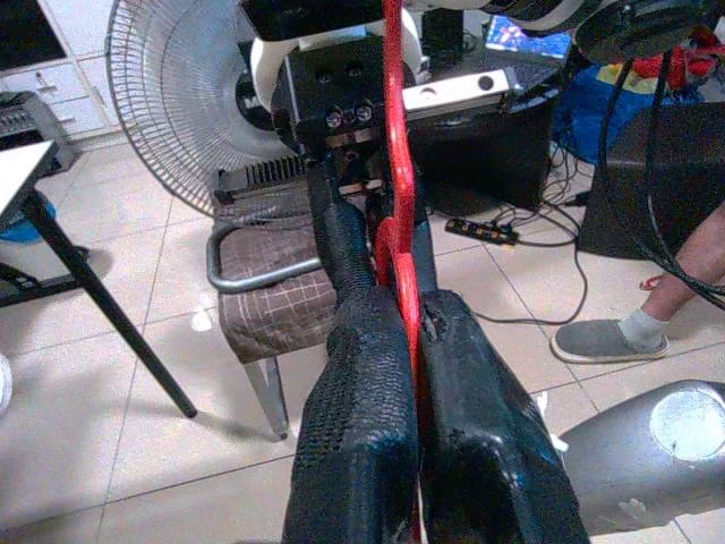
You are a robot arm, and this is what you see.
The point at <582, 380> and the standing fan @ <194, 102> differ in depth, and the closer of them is the standing fan @ <194, 102>.
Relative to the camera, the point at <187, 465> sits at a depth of one hundred one centimetres.
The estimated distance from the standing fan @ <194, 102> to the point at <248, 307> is thirty-four centimetres.
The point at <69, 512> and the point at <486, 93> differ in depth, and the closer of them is the point at <486, 93>.
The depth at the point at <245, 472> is ninety-nine centimetres.
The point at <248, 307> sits eighty-one centimetres from the camera.
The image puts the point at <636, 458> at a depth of thirty centimetres.
